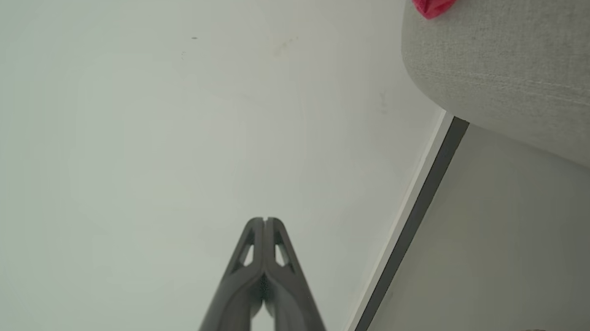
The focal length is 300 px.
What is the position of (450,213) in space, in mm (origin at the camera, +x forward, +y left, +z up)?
(691, -348, -109)

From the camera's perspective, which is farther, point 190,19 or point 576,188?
point 190,19

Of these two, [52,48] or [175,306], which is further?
[175,306]

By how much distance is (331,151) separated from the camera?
2.203 ft

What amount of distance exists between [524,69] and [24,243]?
3.078 ft

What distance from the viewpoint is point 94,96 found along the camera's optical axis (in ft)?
1.840

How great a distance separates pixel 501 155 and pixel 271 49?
477mm

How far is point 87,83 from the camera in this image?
0.552 metres

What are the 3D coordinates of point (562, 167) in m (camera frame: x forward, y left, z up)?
(0.488, -0.416, -0.004)

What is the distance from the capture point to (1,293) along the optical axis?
2.190ft

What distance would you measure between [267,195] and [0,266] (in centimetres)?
70.3

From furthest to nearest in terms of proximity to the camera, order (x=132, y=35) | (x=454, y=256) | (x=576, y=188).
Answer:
(x=454, y=256) > (x=132, y=35) > (x=576, y=188)

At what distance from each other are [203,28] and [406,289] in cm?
75.9

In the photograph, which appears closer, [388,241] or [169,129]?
[169,129]

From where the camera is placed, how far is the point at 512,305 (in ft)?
1.648

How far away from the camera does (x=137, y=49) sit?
1.795 ft

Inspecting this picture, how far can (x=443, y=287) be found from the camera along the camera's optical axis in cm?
65.6

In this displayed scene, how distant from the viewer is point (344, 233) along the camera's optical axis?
755mm

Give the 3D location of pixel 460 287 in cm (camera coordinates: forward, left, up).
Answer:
(61.3, -34.3, -25.1)

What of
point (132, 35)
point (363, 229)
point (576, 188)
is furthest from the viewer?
point (363, 229)

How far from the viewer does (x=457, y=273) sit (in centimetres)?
63.1

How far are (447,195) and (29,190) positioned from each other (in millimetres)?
943

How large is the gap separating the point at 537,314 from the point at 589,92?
1.476 feet
